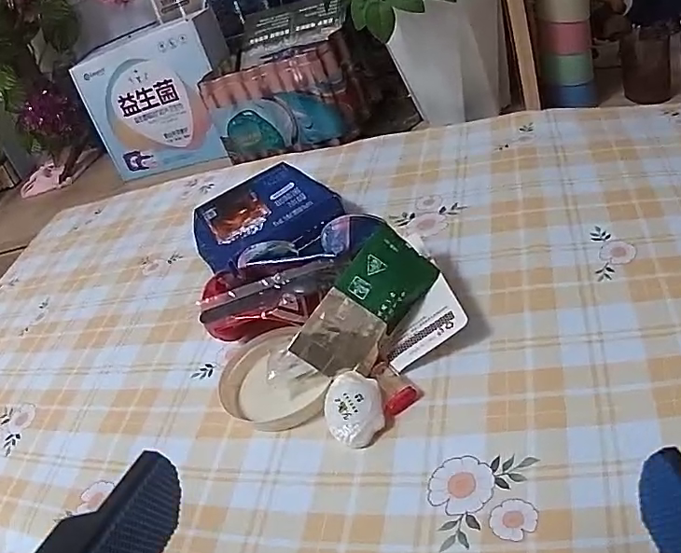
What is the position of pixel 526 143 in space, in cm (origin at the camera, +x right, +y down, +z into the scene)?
(20.1, -14.8, 59.6)

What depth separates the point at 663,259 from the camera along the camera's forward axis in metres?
0.395

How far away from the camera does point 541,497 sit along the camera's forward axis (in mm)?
286

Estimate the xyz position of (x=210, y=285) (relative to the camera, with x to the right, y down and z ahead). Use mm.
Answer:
(-103, 7, 446)

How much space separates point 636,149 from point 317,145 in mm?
414

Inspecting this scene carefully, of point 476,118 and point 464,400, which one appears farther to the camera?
point 476,118

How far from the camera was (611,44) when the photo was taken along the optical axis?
741mm

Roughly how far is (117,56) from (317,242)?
0.611m

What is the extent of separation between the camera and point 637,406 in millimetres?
307

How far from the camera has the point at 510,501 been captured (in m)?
0.291

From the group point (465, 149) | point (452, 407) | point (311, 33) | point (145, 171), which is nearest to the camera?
point (452, 407)

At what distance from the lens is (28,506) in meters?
0.398

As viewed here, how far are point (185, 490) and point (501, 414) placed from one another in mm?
219

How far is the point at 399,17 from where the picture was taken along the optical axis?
2.072 feet

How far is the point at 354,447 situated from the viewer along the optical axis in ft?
1.158

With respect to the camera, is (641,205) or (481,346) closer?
(481,346)

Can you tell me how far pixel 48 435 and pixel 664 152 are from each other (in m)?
0.654

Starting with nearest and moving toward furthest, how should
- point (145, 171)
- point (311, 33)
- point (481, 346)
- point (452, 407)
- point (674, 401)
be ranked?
point (674, 401), point (452, 407), point (481, 346), point (311, 33), point (145, 171)

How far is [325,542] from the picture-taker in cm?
30.8

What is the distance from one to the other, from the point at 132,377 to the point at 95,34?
98.1cm

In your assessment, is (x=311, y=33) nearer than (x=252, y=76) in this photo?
No

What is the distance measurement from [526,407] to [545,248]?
0.163 m

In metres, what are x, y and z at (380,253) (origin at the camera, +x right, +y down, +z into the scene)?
(0.028, -0.016, 0.405)
